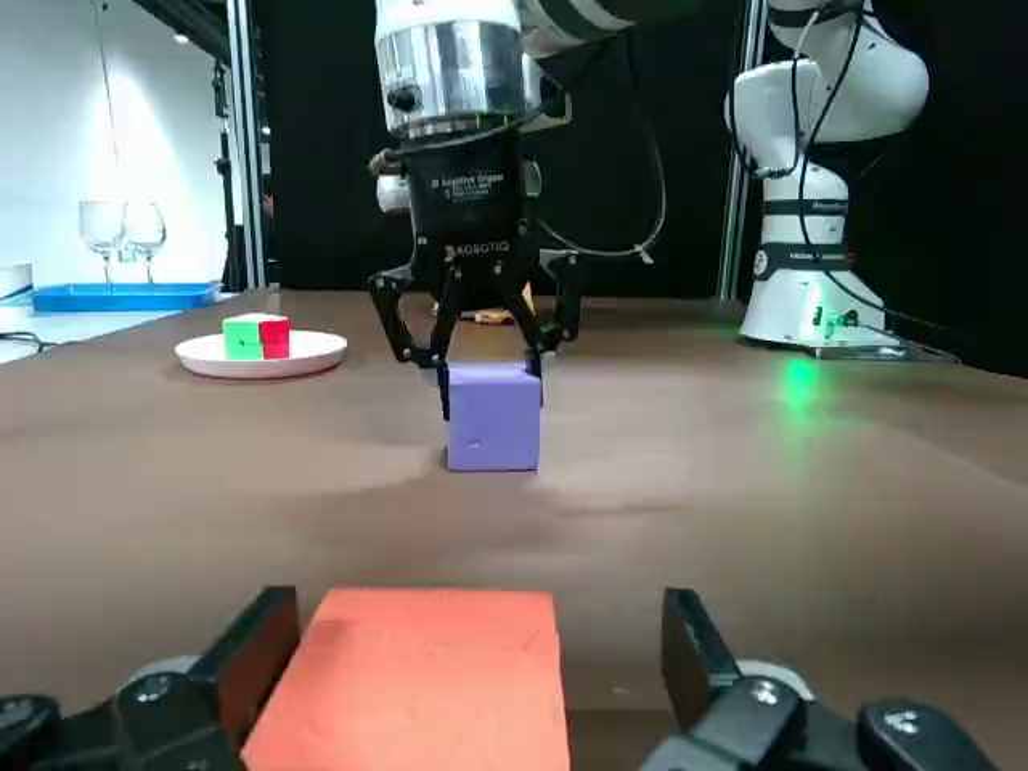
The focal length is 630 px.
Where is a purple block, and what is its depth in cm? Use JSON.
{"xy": [493, 415], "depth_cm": 40.3}
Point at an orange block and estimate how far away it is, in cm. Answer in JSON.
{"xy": [431, 677], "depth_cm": 13.5}
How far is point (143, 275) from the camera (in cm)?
131.6
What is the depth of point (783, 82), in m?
0.835
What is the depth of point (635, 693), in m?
0.216
